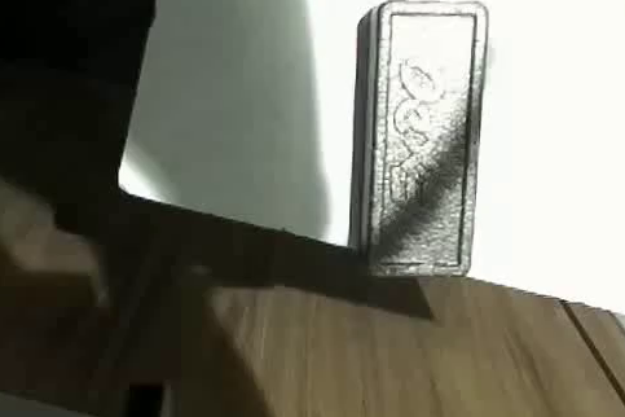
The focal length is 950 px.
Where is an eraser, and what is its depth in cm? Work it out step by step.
Location: (423, 141)
Edge pixels: (412, 275), (424, 1)
Apparent span = √((424 − 412)² + (275 − 1)²) = 274 px
Physical span ≈ 13.0 cm
Depth = focal length × physical span / apparent span = 950 × 13.0 / 274 = 45.1 cm
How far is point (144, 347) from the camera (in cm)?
70.2
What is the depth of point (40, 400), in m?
0.601
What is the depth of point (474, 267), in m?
0.474
